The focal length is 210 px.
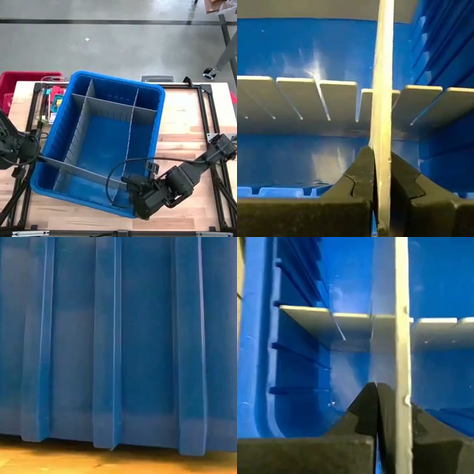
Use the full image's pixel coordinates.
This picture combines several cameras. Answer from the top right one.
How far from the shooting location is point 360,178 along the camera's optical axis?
70mm

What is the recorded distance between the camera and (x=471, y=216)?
35 mm

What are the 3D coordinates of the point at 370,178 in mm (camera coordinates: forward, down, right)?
(70, 20, 5)

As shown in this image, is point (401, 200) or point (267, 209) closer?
point (267, 209)

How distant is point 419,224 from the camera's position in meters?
0.052

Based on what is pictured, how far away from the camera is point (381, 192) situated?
65 millimetres

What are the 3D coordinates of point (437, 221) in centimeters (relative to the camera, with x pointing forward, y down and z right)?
(4.3, 2.1, 1.7)

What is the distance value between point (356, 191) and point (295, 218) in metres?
0.030

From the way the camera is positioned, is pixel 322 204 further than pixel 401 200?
No

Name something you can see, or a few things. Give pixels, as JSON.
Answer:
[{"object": "divider", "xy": [382, 99]}]

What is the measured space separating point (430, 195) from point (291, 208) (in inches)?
1.58

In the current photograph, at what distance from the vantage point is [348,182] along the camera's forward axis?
68 mm

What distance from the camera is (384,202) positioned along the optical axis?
0.064 m

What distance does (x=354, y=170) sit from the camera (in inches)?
3.00

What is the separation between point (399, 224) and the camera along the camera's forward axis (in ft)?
0.221

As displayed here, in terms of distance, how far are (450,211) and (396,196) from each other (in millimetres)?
33
